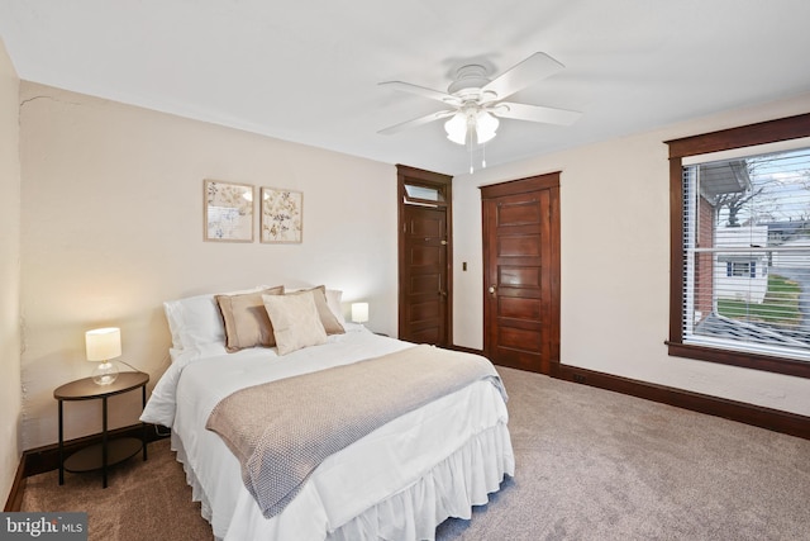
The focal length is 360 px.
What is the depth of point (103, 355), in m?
2.271
